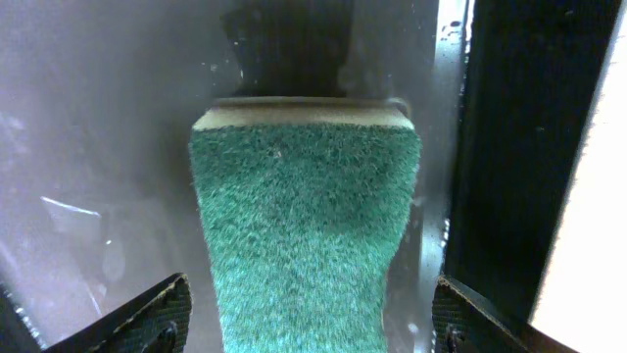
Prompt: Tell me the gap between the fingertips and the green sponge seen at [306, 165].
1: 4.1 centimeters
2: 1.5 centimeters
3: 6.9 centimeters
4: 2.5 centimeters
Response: 1

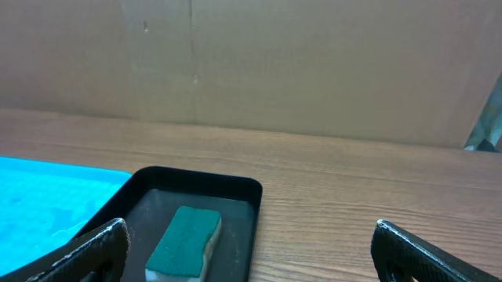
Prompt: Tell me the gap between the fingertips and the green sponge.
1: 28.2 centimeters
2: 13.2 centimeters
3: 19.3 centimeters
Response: 3

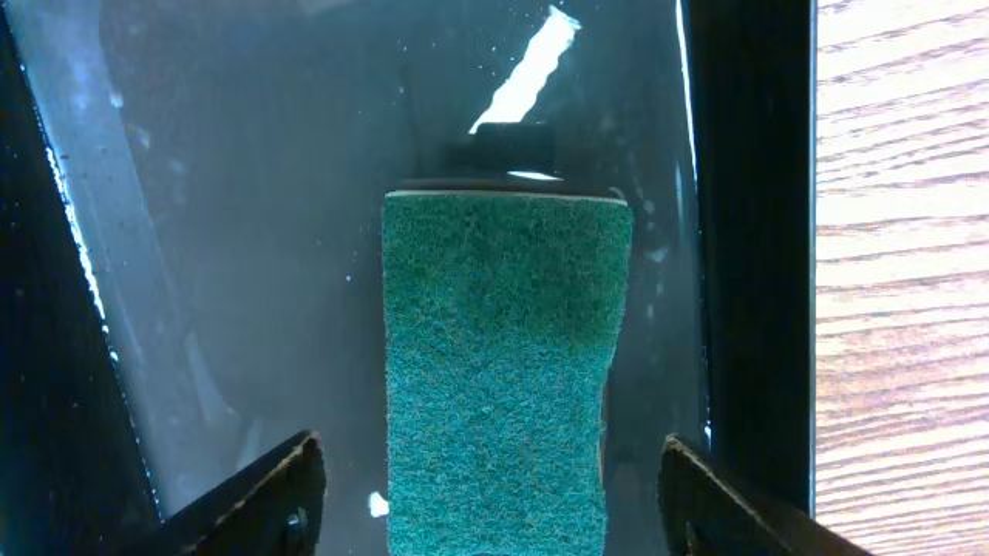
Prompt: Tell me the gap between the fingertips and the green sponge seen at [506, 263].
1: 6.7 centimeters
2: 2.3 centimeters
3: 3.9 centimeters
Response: 3

